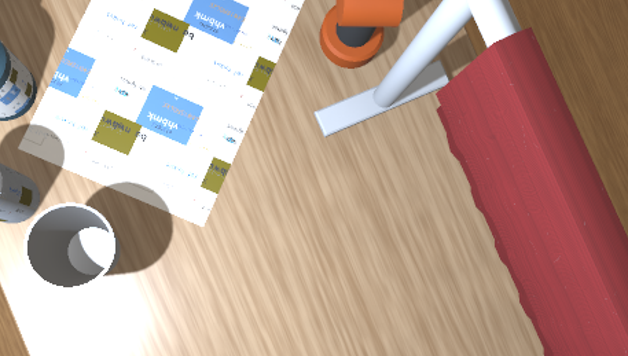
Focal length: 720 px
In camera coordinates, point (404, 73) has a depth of 69.1 cm.
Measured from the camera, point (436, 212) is 82.2 cm away.
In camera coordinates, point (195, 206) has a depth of 79.3 cm.
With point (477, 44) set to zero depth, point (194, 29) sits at -85.7 cm.
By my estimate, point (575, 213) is 47.7 cm from the camera.
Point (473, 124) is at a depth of 56.7 cm.
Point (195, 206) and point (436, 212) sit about 27.0 cm from each other.
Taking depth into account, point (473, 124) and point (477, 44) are 116.9 cm apart.
